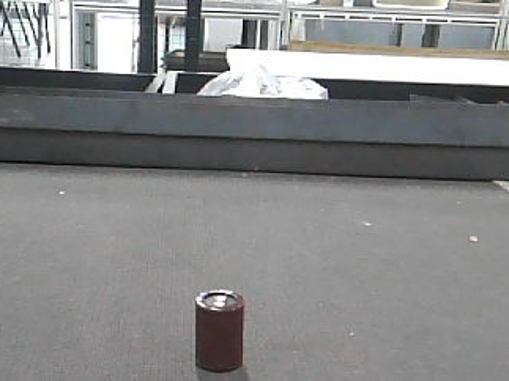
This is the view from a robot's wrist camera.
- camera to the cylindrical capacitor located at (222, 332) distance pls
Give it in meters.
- Roughly 0.457 m from the viewpoint.
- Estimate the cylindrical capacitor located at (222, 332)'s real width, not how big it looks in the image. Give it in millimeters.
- That'd be about 28 mm.
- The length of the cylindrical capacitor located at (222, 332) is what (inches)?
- My estimate is 2.0 in.
